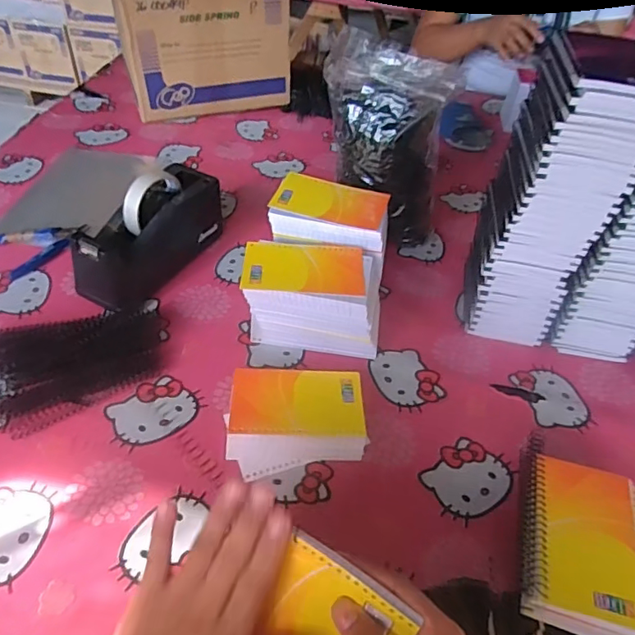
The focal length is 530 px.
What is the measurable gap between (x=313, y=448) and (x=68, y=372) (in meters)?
0.27

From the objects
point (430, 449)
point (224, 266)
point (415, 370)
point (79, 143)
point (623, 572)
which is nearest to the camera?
point (623, 572)

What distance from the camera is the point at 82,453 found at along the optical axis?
1.645 ft

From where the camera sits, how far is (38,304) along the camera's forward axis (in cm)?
63.9

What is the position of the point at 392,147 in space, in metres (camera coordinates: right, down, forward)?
(0.089, -0.202, 0.632)

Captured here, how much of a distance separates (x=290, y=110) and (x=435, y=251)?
0.48m

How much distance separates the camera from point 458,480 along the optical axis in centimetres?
51.6

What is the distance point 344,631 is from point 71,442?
0.32 meters

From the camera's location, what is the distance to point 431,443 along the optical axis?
0.54 m

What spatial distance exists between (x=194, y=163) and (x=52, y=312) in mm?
384

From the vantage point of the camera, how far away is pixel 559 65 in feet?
1.55

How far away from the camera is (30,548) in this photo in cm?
43.9

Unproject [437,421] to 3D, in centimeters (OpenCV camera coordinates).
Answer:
(12.7, 11.0, 56.3)

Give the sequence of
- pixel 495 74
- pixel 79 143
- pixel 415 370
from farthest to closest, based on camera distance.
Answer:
pixel 495 74 > pixel 79 143 > pixel 415 370

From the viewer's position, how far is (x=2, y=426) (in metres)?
0.52

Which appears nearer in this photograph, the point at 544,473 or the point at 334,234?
the point at 544,473

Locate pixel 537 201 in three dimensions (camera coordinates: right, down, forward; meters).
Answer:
(0.215, -0.113, 0.519)

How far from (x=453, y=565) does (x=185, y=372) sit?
0.33 m

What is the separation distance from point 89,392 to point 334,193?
1.180 feet

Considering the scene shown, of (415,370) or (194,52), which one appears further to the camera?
(194,52)

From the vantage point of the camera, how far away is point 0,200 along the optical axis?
2.590 feet

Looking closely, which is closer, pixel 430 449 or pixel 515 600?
pixel 515 600

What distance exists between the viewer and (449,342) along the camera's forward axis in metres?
0.65
